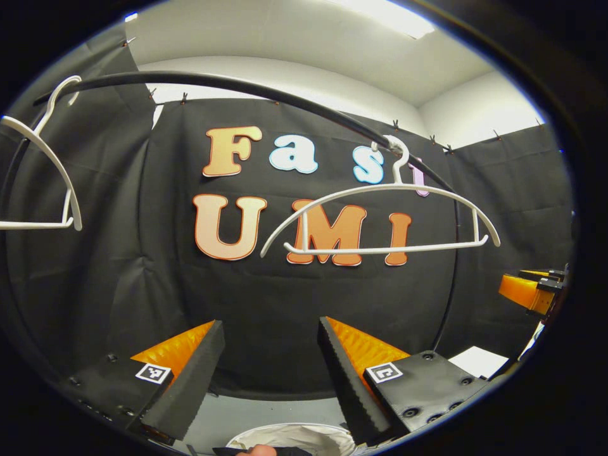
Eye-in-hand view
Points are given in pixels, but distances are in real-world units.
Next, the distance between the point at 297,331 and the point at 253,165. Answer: 88.8 centimeters
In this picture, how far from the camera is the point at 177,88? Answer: 78.9 centimeters
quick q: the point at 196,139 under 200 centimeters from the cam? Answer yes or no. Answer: Yes
